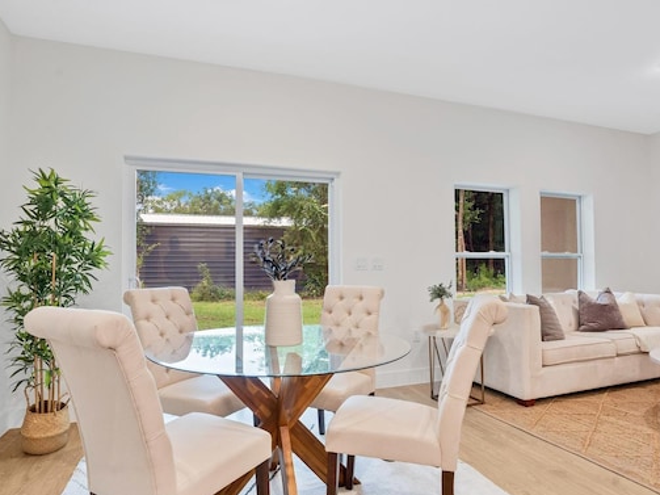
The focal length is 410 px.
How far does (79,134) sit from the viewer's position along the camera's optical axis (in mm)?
3101

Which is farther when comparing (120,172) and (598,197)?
(598,197)

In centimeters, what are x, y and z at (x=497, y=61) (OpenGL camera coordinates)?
(139, 154, -350)

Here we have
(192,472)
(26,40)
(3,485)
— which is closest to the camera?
(192,472)

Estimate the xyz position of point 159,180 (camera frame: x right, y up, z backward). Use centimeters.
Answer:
(-142, 55, -346)

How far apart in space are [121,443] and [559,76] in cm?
430

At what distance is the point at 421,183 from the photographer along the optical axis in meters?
4.15

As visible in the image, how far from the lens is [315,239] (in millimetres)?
3942

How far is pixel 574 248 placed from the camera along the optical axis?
5.15 m

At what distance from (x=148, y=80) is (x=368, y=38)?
174cm

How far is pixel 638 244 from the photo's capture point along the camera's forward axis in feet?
17.4

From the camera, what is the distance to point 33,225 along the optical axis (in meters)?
2.45

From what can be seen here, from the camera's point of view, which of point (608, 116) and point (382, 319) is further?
point (608, 116)

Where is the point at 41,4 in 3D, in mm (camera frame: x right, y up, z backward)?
(-1841, 1544, -2667)

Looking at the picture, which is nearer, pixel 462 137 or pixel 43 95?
pixel 43 95

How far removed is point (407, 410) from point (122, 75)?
3.17 meters

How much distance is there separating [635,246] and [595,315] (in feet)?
6.34

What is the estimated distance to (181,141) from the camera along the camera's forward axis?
11.0 feet

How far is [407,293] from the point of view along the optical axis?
3.99 m

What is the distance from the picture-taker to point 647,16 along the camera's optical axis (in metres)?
2.91

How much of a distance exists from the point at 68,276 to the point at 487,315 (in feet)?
7.85

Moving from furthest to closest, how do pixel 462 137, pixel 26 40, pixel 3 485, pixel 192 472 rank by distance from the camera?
pixel 462 137 → pixel 26 40 → pixel 3 485 → pixel 192 472

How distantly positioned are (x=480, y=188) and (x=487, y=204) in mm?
207
